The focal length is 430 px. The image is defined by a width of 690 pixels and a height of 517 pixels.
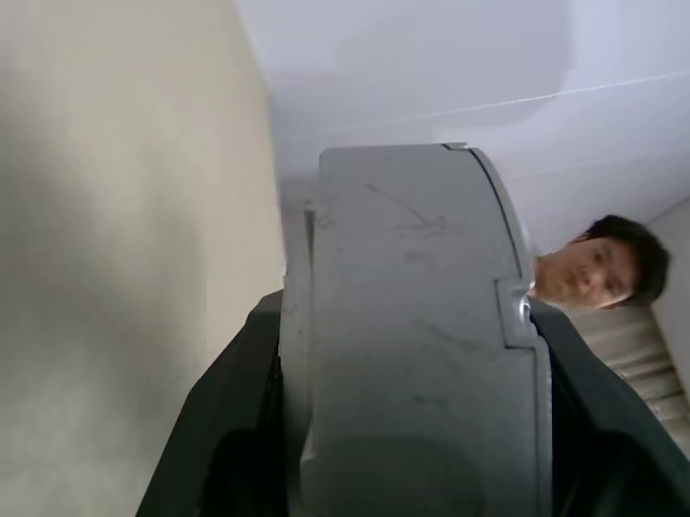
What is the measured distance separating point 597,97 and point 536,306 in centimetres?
92.9

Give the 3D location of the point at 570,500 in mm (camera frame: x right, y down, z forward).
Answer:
(32, 34, 59)

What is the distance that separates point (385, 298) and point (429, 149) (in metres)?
0.038

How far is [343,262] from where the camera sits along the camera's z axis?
0.214 feet

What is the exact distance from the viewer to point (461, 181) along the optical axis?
0.255 feet

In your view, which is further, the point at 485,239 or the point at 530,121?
the point at 530,121

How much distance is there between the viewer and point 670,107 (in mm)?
851

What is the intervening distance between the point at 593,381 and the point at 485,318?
19 mm

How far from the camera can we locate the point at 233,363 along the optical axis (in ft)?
0.221

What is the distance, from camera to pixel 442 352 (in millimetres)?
60

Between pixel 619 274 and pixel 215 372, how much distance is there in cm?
96.5

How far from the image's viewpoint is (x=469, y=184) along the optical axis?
0.253 feet

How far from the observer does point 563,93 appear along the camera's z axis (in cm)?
80.3

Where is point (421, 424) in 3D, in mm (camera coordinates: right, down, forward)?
(10, 22, 57)

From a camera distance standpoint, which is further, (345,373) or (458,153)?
(458,153)

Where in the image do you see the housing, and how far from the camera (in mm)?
(415, 345), 60 mm

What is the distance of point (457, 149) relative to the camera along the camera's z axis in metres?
0.086

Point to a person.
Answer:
(598,270)

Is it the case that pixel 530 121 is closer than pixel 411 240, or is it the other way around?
pixel 411 240
